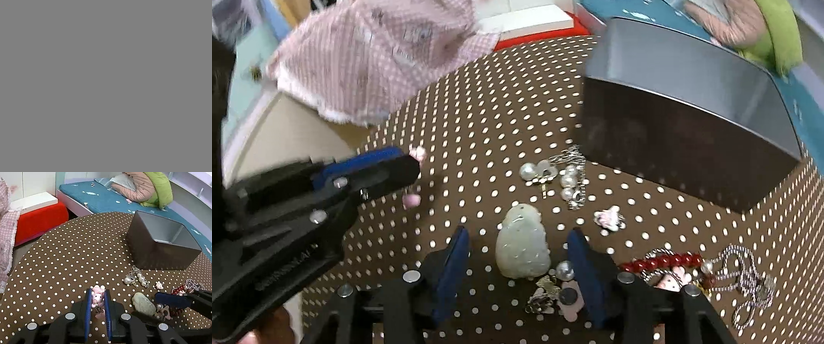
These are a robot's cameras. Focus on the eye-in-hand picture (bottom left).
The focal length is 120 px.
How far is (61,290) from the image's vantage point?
0.519ft

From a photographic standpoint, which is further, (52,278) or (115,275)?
(115,275)

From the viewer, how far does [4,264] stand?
549 millimetres

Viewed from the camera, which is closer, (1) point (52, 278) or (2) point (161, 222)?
(1) point (52, 278)

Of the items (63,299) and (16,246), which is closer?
(63,299)

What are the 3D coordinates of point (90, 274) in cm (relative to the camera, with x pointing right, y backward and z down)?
(-2.4, -18.6, 2.6)

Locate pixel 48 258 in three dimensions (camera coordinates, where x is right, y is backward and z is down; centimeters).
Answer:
(-9.5, -18.8, 0.0)

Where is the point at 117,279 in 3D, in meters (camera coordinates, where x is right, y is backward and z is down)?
(0.019, -0.192, 0.034)

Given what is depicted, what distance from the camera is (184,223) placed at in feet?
4.125

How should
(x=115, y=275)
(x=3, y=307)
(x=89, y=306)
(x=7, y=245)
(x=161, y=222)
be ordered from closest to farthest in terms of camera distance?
1. (x=89, y=306)
2. (x=3, y=307)
3. (x=115, y=275)
4. (x=161, y=222)
5. (x=7, y=245)

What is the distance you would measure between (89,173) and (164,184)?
36.52 inches

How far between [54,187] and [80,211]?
1.784 ft

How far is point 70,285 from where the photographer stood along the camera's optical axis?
0.166m

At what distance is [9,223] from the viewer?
0.726m

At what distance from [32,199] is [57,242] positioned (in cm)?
110.5

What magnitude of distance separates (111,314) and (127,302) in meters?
0.095

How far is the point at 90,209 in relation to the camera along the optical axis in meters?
0.936

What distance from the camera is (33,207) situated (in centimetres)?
86.9

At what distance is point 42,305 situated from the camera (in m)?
0.136

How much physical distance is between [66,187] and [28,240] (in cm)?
68.7

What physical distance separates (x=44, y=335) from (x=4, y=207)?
1.052m

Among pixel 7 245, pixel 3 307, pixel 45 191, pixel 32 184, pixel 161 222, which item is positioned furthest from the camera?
pixel 45 191

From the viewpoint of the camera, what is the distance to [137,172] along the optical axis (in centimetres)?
106.3
